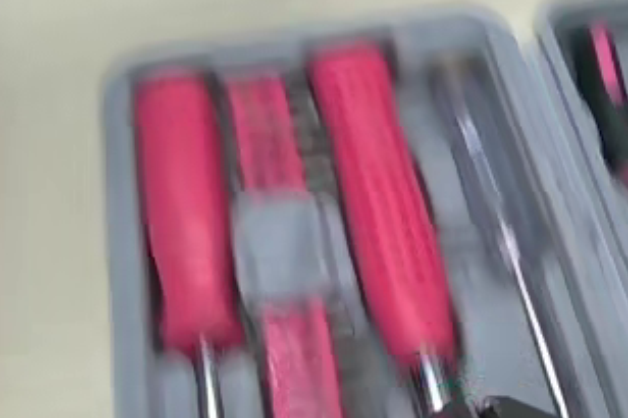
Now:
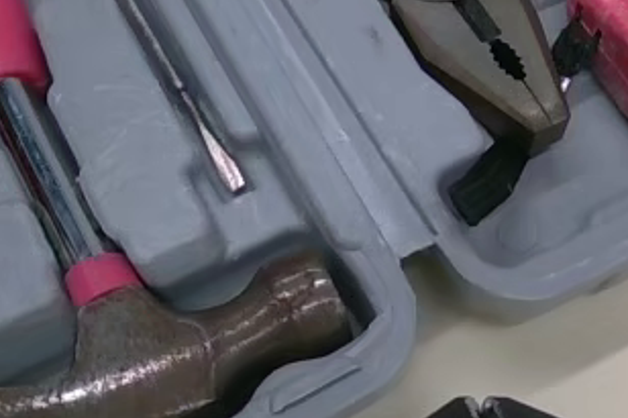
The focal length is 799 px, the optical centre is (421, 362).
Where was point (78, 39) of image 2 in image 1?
[491, 331]
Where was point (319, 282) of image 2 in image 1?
out of view
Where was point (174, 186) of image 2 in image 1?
out of view
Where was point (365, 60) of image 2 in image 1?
out of view
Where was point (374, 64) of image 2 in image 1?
out of view
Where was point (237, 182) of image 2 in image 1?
out of view
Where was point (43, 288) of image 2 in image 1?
out of view
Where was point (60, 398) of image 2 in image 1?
out of view
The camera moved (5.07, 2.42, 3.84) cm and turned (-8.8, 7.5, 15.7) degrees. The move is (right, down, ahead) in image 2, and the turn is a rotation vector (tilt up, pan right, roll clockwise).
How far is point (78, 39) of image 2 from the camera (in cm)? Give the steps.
Match in image 1: (491, 331)
Lens distortion: small
Without the rotation = (491, 331) rotated by (8.8, -7.5, -15.7) degrees = (359, 204)
Disparity in x = 359 - 78 = 281 px
Pixels from centre = 359 - 421 = -62 px
Depth = (focal length × move right - pixels from centre × move ahead) / disparity = (799 × 5.07 - (-62) × 3.84) / 281 = (4050.93 - (-238.08)) / 281 = 4289.01 / 281 = 15.3 cm
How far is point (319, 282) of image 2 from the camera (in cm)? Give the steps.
Match in image 1: out of view, so can't triangulate
Depth by eye ≈ 13.4 cm
